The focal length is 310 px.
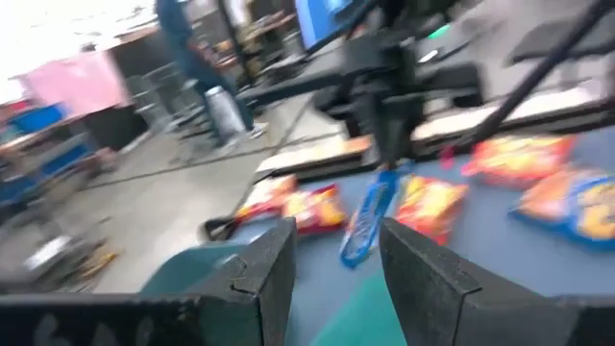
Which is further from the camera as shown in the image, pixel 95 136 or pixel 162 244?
pixel 95 136

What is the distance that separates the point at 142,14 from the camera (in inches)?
199.13

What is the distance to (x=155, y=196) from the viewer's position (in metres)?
3.311

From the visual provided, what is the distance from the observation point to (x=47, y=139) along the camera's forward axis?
409.7 cm

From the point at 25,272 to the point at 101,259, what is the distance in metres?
0.637

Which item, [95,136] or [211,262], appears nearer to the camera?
[211,262]

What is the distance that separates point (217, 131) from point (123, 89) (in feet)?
7.513

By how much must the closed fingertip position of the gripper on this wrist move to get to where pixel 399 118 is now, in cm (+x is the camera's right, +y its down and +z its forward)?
(8.3, -7.9, 21.6)

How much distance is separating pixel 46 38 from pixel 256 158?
13.089 ft

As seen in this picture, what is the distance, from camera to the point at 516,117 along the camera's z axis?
608mm

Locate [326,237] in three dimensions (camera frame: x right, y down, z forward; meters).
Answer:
(0.028, 0.108, 0.541)

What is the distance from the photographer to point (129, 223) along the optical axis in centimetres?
297.4

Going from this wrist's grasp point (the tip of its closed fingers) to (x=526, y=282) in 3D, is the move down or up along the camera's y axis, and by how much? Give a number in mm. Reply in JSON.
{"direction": "down", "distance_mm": 103}

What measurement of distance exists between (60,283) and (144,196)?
1.164 meters

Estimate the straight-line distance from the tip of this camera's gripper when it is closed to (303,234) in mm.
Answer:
469

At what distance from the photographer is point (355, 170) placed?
2.242ft

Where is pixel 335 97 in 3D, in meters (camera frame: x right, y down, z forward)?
(0.030, -0.090, 0.360)

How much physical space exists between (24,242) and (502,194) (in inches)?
163.66

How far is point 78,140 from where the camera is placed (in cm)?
432.6

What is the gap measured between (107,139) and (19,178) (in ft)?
7.413

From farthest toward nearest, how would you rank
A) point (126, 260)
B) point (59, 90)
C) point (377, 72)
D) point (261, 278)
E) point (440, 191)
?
point (59, 90) > point (126, 260) > point (440, 191) > point (377, 72) > point (261, 278)

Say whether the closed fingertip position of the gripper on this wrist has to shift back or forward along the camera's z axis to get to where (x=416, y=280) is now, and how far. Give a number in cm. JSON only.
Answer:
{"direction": "back", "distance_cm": 3.3}

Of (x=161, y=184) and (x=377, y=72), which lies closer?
(x=377, y=72)

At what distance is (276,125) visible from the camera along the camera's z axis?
12.720 ft

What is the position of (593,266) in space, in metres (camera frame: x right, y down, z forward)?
(0.314, 0.101, 0.341)

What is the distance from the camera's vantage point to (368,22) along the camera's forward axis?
0.344 m

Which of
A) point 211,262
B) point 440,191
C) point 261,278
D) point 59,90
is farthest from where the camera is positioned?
point 59,90
